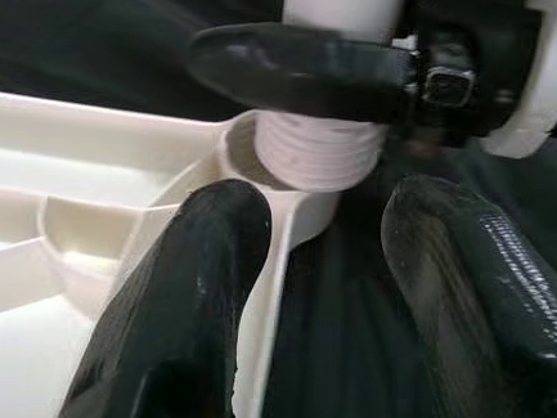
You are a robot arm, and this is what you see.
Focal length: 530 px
Guess how far point (x=198, y=322) is from the lens. (Unit: centimeters) Roughly is fine.
Answer:
Close to 6 centimetres.
Where along the depth axis is the round corner socket at (x=250, y=165), counting from the camera? (Unit: centimeters) Roughly is fine.
Answer:
Estimated at 23 centimetres.
Based on this photo, what's the distance between point (x=434, y=232) and the round corner socket at (x=250, y=165)? (Unit: centimeters) Roughly is fine.
Answer:
Somewhere around 16 centimetres.
How far is point (x=309, y=50) from me, looking through this camera? (Unit: centimeters) Roughly is fine.
Answer:
The camera is 14 centimetres from point (x=309, y=50).
How far back from the lens is point (x=227, y=413)? (Unit: centimeters) Roughly is fine.
Answer:
Somewhere near 7 centimetres.
how far is it point (x=259, y=98) to point (x=501, y=230)
(Unit: centimeters) Roughly is fine.
Answer:
Around 10 centimetres, point to point.
